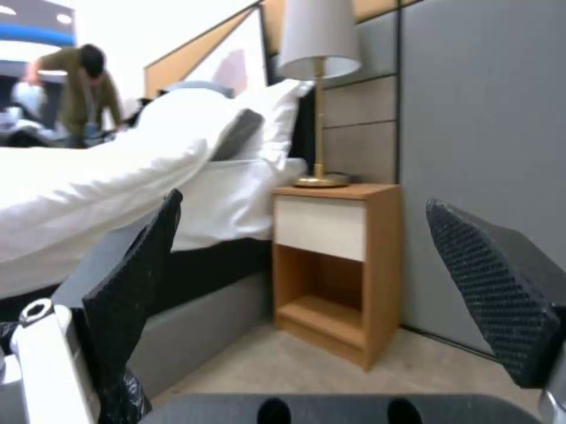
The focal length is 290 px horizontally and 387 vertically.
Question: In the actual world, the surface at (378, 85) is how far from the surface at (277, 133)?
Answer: 421 millimeters

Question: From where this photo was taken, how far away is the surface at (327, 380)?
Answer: 849 millimeters

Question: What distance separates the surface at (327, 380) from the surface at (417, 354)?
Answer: 326 millimeters

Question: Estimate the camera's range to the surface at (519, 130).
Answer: 825 millimeters

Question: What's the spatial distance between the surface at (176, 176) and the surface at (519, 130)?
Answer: 995 millimeters

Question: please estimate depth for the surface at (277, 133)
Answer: 1206 millimeters

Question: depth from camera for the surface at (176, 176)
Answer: 818 millimeters

